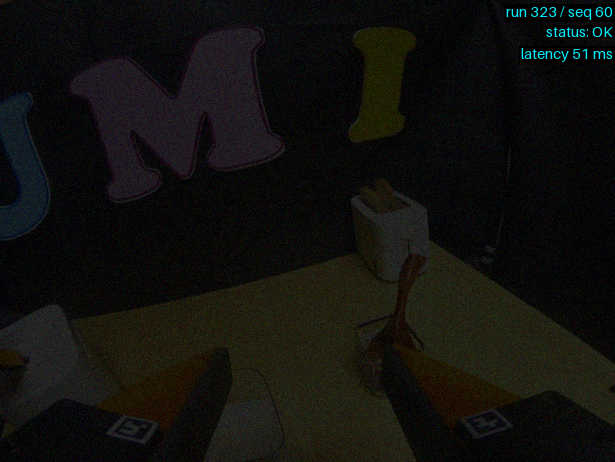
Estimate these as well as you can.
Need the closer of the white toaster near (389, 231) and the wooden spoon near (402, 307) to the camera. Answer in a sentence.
The wooden spoon is closest.
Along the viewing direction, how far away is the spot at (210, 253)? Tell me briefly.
Depth: 25.7 inches.
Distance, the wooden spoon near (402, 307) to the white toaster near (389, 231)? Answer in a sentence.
It's about 9.2 inches.
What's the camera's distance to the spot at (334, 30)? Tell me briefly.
About 18.7 inches.
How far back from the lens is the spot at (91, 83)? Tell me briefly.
About 14.3 inches.
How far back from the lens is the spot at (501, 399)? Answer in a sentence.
The spot at (501, 399) sits about 3.1 inches away.
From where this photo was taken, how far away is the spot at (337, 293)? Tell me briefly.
25.9 inches or so.
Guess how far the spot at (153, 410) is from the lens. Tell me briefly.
Roughly 3.2 inches.
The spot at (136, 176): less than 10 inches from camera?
No
